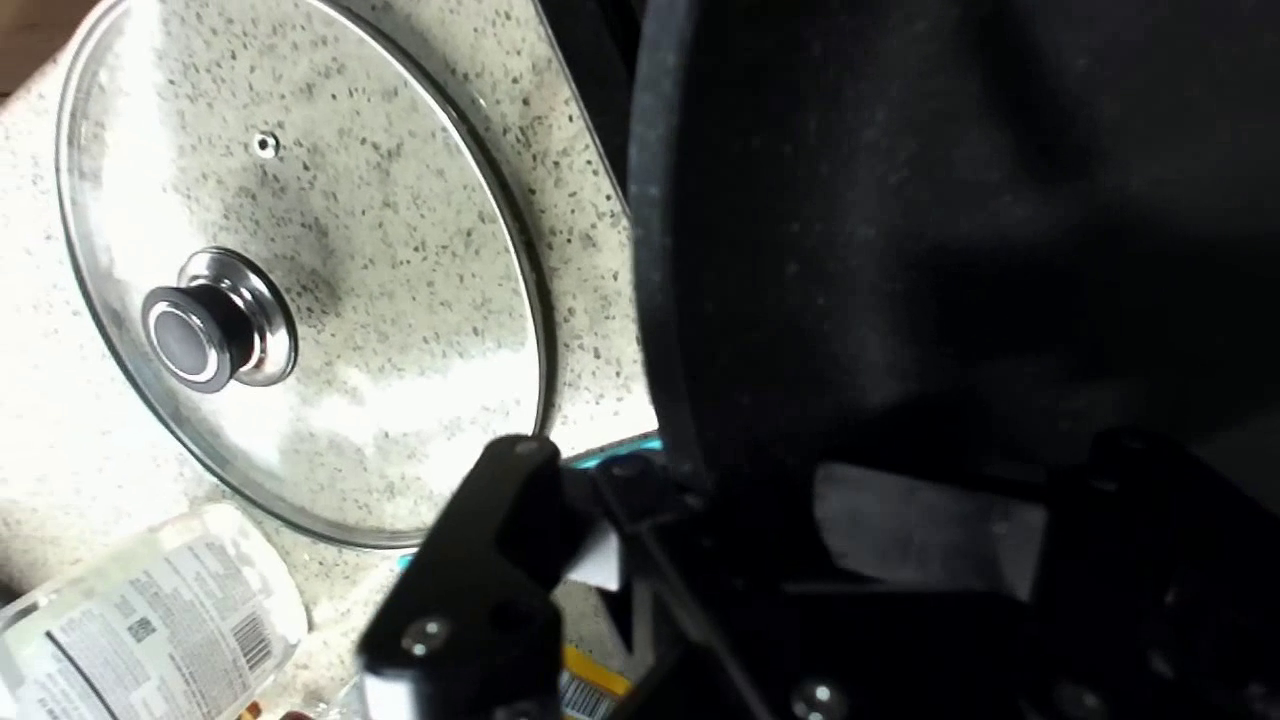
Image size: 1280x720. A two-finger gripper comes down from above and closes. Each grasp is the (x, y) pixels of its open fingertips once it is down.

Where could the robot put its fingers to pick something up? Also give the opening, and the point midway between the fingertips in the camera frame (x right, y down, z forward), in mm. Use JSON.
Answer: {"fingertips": [[135, 407], [183, 374]], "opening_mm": 55, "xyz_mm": [-261, 16, 394]}

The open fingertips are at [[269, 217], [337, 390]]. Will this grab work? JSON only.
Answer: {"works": false, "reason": "slips"}

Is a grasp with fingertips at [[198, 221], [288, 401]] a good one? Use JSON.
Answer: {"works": true}

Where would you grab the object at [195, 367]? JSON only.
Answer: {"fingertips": [[198, 218], [299, 400]]}

